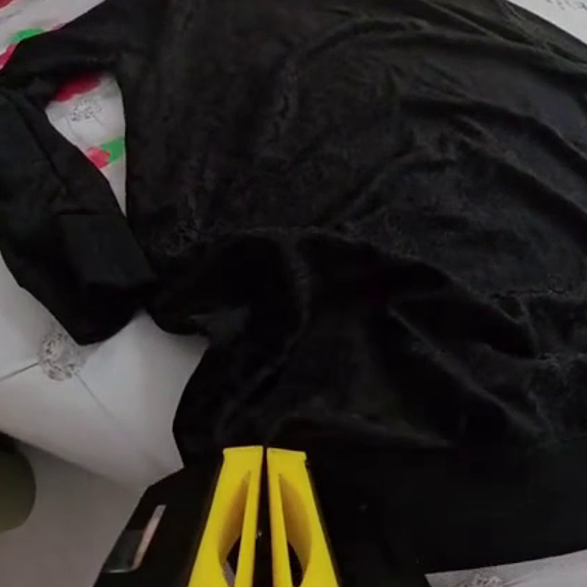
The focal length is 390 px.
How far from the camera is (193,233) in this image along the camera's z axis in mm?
267

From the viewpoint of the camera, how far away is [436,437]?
21.4 cm

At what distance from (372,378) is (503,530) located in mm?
128

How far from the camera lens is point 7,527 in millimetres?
806

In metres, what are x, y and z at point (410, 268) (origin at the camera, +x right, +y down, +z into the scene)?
(0.073, -0.018, 0.250)

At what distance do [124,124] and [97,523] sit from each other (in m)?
1.043

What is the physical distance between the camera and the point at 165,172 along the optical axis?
0.955 feet

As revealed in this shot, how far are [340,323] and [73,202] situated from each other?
19.0cm

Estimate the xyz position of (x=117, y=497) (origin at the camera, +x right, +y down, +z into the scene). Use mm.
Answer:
(-505, 539, 925)

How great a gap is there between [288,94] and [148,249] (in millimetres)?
191

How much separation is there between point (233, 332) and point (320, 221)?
10.7cm

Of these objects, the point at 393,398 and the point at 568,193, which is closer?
the point at 393,398

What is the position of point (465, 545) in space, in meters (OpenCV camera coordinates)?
(0.109, 0.142, 0.190)

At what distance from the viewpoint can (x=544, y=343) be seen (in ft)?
0.838

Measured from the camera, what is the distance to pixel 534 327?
0.260m

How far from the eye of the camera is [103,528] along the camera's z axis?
2.904 ft

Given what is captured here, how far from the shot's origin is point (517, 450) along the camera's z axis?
0.699ft

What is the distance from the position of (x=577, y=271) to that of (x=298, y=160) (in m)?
0.239

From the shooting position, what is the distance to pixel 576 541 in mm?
195

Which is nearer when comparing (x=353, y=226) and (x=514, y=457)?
(x=514, y=457)
